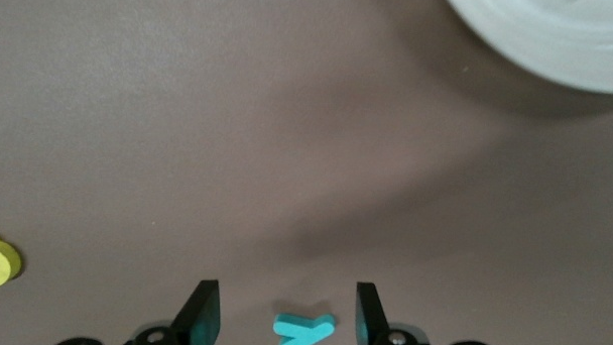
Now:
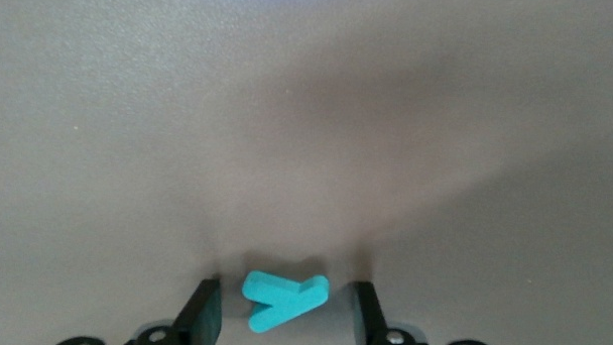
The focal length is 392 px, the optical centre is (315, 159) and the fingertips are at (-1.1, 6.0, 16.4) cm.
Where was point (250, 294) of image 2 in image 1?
[278, 330]
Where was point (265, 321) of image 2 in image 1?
out of view
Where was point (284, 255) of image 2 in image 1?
[302, 301]
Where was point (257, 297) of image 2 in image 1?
[284, 332]
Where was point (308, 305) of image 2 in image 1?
[320, 336]
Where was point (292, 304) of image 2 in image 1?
[309, 336]
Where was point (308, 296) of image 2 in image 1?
[319, 329]
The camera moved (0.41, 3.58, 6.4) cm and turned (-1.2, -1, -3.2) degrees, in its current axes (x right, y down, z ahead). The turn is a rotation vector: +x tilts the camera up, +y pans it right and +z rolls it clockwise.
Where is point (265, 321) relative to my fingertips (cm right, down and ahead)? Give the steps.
Same point in image 1: out of view, so can't triangulate
Estimated depth ≈ 15.1 cm
Right of the camera = (x − centre x) × depth / focal length = (265 − 315) × 15.1 / 392 = -1.9 cm
Down from the camera = (y − centre y) × depth / focal length = (321 − 159) × 15.1 / 392 = 6.2 cm
Offset = (right, down, depth) − fingertips = (-1.9, 6.2, 15.1) − (-1.1, 6.0, 16.4) = (-0.8, 0.2, -1.3) cm
Between the fingers? yes
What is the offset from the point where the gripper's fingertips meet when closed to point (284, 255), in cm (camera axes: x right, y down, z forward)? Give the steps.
Same point in image 1: (302, 301)
Lens distortion: small
With the camera's turn undone = (302, 301) rotated by (1.2, 1, 3.2) degrees = (301, 291)
Disparity in y = 291 − 255 = 36 px
Pixels from centre = 291 − 159 = 132 px
Depth = (focal length × move down − pixels from centre × move ahead) / disparity = (392 × 3.58 − 132 × 6.4) / 36 = (1403.36 − 844.8) / 36 = 558.56 / 36 = 15.5 cm
Right of the camera = (x − centre x) × depth / focal length = (284 − 315) × 15.5 / 392 = -1.2 cm
Down from the camera = (y − centre y) × depth / focal length = (255 − 159) × 15.5 / 392 = 3.8 cm
Offset = (right, down, depth) − fingertips = (-1.2, 3.8, 15.5) − (-1.1, 6.0, 16.4) = (-0.1, -2.2, -0.9) cm
Between the fingers? no
